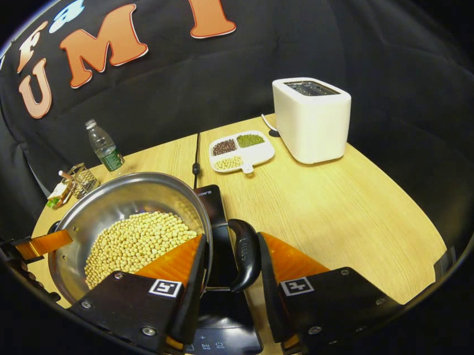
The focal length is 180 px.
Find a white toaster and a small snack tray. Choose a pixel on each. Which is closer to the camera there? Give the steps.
White toaster: pixel (313, 105), depth ≈ 24.1 cm
Small snack tray: pixel (236, 157), depth ≈ 41.2 cm
Comparison: 24.1 < 41.2
Closer: white toaster
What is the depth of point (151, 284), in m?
0.062
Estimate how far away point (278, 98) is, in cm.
35.6
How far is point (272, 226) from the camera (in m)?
0.251
